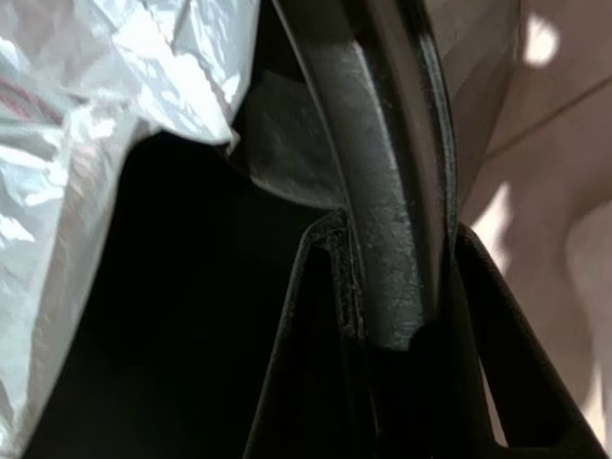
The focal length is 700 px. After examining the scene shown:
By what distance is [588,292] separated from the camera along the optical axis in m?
0.344

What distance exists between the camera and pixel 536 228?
1.324ft

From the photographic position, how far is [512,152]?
1.313 ft

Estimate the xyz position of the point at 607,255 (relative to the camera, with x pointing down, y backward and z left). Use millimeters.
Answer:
(13, -334, -147)

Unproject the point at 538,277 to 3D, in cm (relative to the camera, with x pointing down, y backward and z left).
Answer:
(2.9, -40.9, -13.8)

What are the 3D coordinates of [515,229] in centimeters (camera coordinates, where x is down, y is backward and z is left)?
(0.1, -40.8, -12.4)

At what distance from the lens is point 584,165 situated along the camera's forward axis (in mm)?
385

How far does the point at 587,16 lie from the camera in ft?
1.197

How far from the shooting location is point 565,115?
0.382 metres

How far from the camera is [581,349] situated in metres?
0.411

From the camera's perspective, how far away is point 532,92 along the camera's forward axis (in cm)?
38.6

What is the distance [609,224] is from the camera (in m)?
0.357
